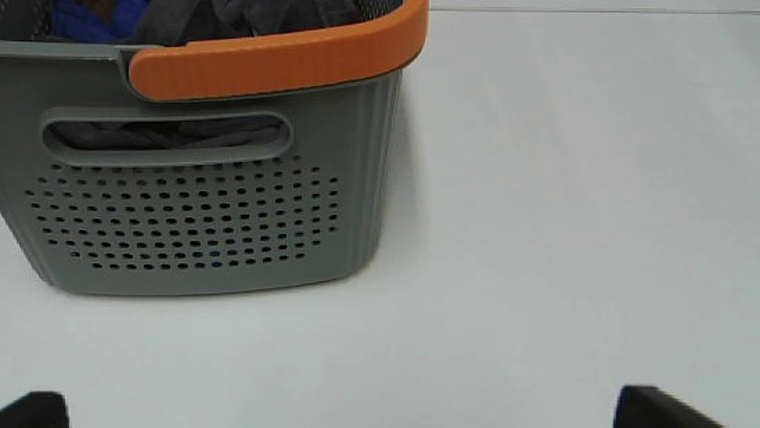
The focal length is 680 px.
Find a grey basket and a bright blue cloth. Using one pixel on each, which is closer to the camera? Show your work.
Grey basket: pixel (182, 222), depth ≈ 38.5 cm
Bright blue cloth: pixel (74, 24), depth ≈ 52.1 cm
Depths: 38.5 < 52.1
Closer: grey basket
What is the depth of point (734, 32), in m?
0.68
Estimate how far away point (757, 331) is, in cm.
43.7
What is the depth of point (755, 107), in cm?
59.5
